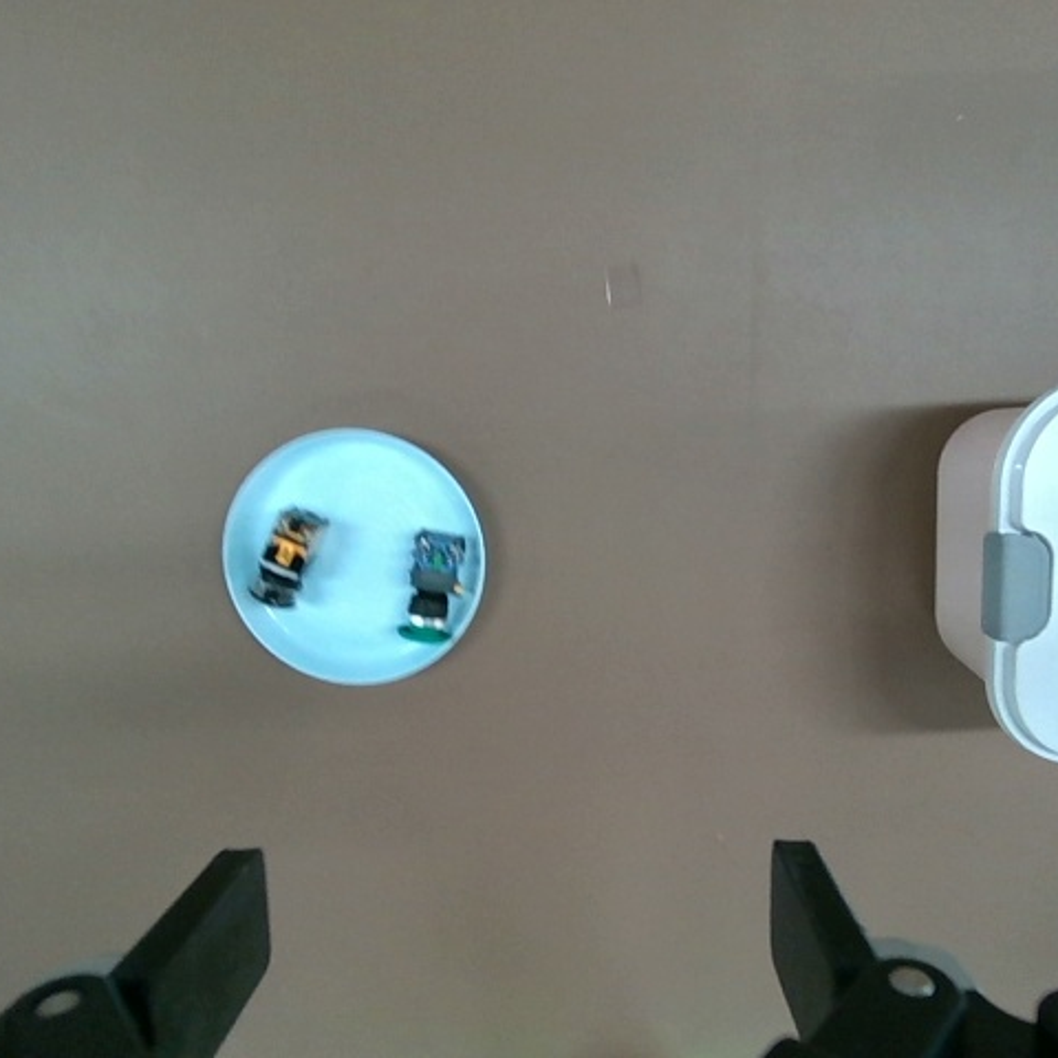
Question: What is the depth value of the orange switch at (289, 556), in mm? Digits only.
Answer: 585

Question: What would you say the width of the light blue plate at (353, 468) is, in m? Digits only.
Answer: 0.188

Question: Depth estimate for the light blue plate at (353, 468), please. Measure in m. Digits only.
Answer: 0.614

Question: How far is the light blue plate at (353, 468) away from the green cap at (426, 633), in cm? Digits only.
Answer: 13.0

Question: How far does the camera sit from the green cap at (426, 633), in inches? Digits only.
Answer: 24.0

